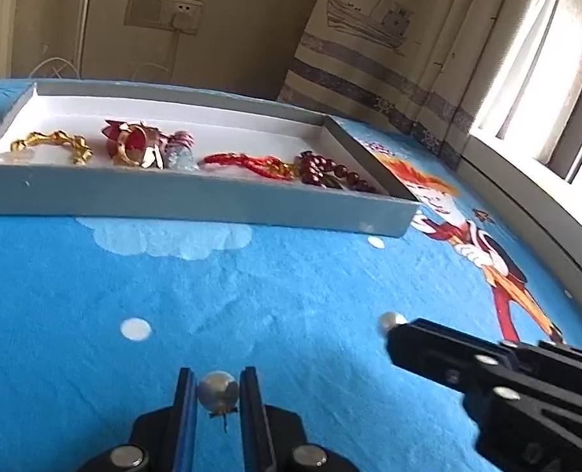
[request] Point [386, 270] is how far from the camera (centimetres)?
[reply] That's 26.0 centimetres.
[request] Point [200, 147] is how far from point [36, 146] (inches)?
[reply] They're about 5.2 inches apart.
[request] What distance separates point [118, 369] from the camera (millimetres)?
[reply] It's about 135 millimetres away.
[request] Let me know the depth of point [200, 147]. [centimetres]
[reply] It's about 31.7 centimetres away.
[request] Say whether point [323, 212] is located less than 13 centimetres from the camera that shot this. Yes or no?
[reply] No
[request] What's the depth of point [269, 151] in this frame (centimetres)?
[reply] About 35.5 centimetres from the camera.
